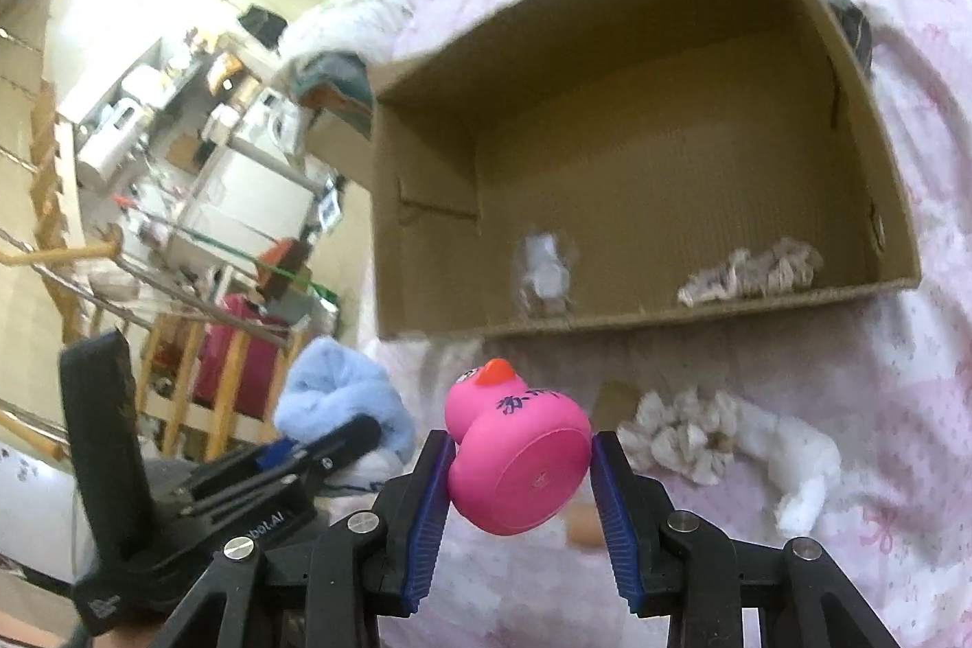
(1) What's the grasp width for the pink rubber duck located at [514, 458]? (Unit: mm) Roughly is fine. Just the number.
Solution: 45
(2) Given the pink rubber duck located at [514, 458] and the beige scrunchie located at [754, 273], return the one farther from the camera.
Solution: beige scrunchie
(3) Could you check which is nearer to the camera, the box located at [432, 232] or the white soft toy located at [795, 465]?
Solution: white soft toy
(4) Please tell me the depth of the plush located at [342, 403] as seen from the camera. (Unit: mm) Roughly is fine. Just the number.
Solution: 195
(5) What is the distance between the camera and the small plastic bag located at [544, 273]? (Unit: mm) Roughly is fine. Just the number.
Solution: 289
